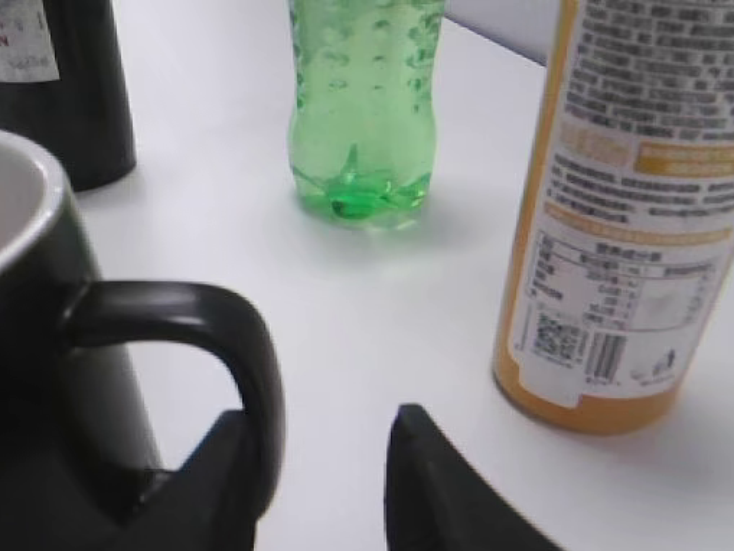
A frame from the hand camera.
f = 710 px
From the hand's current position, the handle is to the left.
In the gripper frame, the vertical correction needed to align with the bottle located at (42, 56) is 5 centimetres up.
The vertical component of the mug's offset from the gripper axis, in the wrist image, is 1 centimetre up.
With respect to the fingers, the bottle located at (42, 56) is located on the left.
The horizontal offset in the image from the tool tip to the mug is 5 centimetres to the left.
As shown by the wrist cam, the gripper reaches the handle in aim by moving up.
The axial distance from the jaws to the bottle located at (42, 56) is 19 centimetres.
